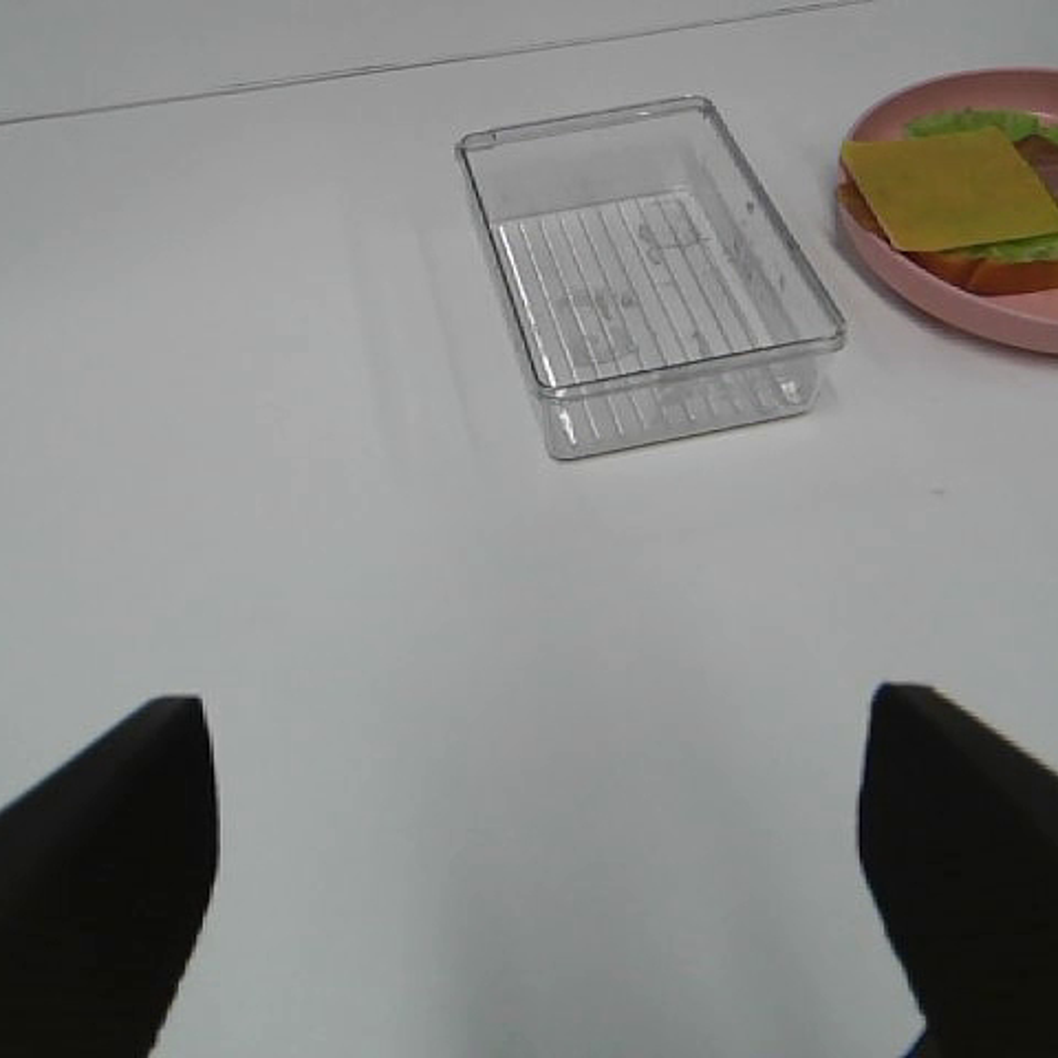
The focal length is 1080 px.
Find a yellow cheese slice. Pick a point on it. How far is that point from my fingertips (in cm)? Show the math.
Where the fingertips would meet: pixel (533, 766), depth ≈ 12.1 cm
Yellow cheese slice: pixel (957, 188), depth ≈ 52.9 cm
Forward = object depth − fingertip depth = 52.9 − 12.1 = 40.8 cm
Right of the fingertips ≈ 20.5 cm
Down from the fingertips ≈ -17.3 cm
Total distance = √(forward² + right² + down²) = √(40.8² + 20.5² + (-17.3)²) = 48.8 cm
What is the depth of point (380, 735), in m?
0.390
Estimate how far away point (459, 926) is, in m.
0.346
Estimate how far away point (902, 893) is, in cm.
11.0
